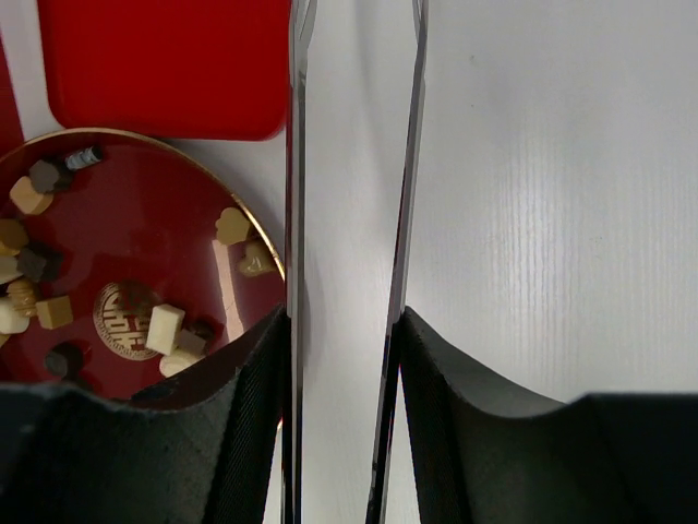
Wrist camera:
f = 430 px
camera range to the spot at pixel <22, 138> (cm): 33.4
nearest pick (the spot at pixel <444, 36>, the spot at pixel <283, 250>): spot at pixel <444, 36>
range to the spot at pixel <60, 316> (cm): 35.0
